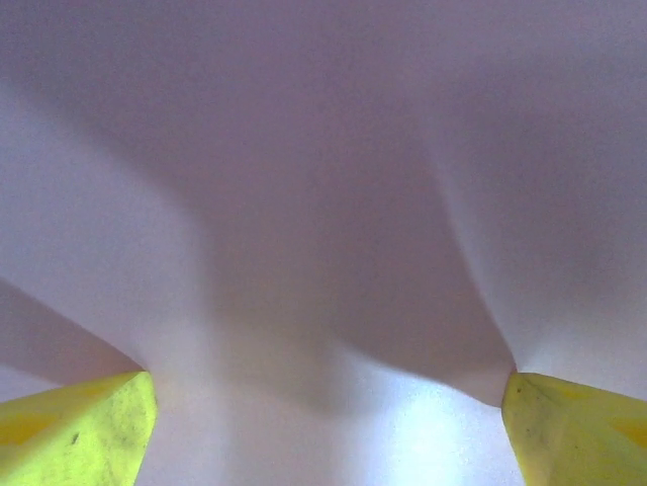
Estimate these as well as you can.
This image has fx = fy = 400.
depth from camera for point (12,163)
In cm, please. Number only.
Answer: 7.1
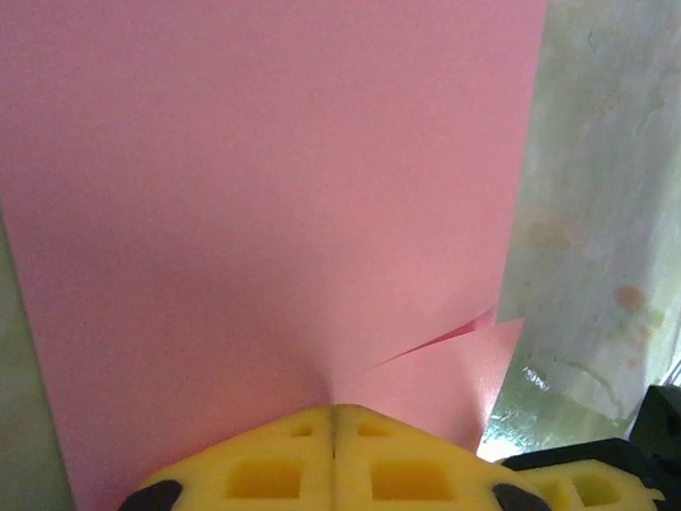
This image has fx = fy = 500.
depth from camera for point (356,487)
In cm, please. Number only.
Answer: 6.4
